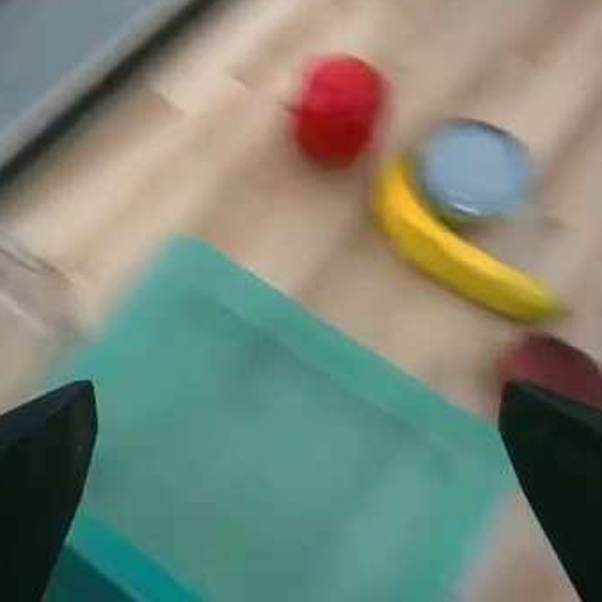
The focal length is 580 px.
A gripper closing on the red fruit near (338, 109) needs an opening of about 6 centimeters.
The distance from the camera to the yellow banana near (496, 285) comes out to 41 centimeters.
